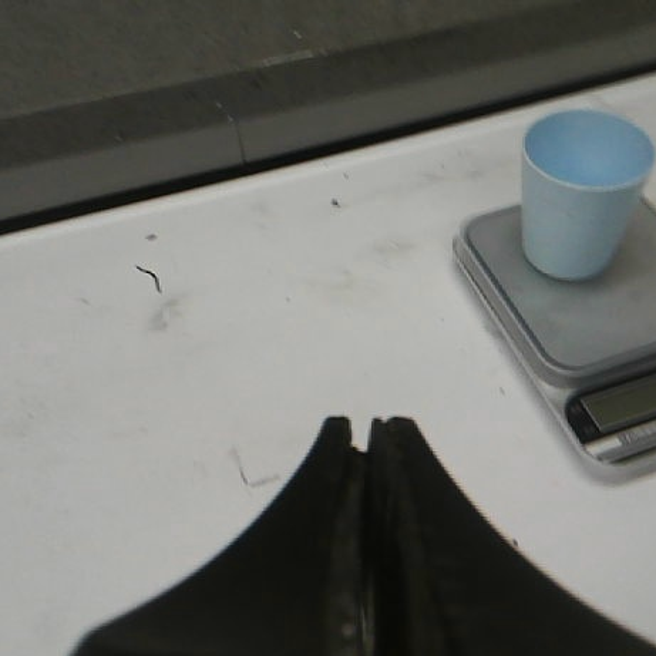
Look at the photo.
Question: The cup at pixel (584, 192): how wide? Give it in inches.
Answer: Something like 2.7 in.

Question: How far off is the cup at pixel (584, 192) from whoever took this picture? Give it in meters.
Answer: About 0.383 m from the camera.

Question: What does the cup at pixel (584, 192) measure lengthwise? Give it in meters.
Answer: Maybe 0.103 m.

